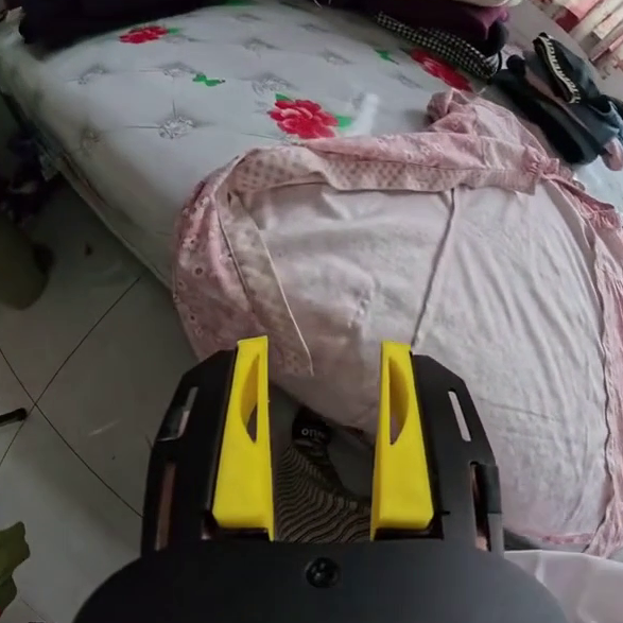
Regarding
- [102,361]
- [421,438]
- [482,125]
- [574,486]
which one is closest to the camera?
[421,438]

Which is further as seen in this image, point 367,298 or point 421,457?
point 367,298

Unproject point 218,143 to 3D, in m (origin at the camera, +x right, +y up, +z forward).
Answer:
(-0.097, 0.174, 0.279)

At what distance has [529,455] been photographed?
253 mm

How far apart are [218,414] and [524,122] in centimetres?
80.5

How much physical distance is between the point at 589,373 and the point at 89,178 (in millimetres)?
750

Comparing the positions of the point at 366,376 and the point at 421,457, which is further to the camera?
the point at 366,376

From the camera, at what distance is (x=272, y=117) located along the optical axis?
1.020 feet

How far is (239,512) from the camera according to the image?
0.058 m

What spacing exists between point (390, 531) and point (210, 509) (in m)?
0.043

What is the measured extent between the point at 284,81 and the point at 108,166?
25.0 centimetres

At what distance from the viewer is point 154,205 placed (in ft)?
0.896

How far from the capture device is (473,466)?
2.65 inches

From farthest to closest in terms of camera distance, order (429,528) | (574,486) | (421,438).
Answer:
(574,486)
(421,438)
(429,528)

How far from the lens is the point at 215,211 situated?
0.242m

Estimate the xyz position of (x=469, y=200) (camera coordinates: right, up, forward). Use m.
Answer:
(0.204, 0.150, 0.347)

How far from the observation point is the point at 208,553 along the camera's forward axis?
4.4 cm

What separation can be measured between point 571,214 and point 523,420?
0.416 meters

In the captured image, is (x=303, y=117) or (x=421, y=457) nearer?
(x=421, y=457)

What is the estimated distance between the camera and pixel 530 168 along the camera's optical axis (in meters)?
0.357

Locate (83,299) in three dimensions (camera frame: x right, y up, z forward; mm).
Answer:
(-875, 65, 964)

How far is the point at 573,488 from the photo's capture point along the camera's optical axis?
25.4 centimetres

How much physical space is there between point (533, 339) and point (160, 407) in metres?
1.059
